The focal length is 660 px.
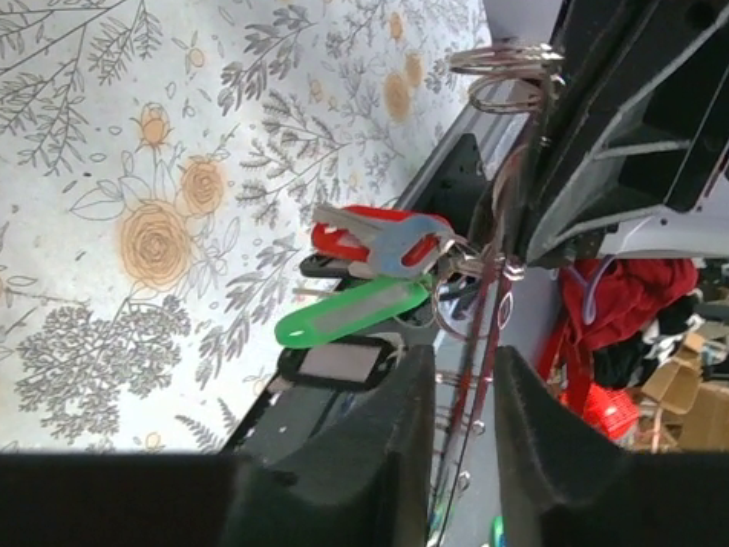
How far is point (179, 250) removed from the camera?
13.33 inches

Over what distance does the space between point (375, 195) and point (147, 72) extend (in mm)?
205

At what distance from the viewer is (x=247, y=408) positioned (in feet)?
1.240

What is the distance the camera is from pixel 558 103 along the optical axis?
0.164m

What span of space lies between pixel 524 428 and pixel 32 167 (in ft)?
0.812

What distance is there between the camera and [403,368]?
124 millimetres

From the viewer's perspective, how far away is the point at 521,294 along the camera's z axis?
0.759 meters

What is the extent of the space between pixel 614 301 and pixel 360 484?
35.42 inches

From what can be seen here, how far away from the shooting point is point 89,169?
0.298m

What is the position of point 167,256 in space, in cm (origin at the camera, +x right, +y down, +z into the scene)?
(-9.2, -0.8, 33.3)

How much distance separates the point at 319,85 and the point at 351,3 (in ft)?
0.248

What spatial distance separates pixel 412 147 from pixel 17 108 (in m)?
0.319

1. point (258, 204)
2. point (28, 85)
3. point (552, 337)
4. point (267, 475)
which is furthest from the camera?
point (552, 337)

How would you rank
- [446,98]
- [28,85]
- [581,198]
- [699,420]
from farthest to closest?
1. [699,420]
2. [446,98]
3. [28,85]
4. [581,198]

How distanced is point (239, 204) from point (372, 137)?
15.2 cm

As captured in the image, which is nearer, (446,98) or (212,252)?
(212,252)

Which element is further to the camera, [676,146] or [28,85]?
[28,85]

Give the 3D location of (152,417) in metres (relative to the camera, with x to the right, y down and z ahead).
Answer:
(-0.096, 0.067, 0.325)

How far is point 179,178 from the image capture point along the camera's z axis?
0.339 m

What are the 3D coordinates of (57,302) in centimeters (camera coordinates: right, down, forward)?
(-12.1, 1.2, 28.6)

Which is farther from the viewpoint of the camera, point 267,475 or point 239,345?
point 239,345

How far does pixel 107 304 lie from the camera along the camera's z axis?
30.6 cm

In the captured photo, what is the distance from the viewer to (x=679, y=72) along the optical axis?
18.4cm
